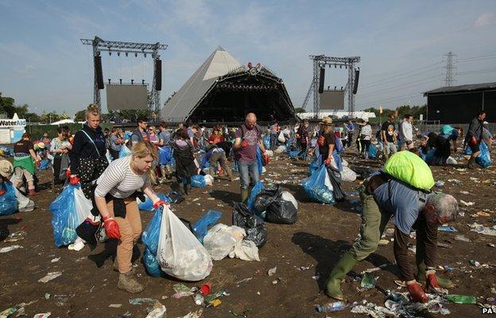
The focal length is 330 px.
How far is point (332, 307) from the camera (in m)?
2.91
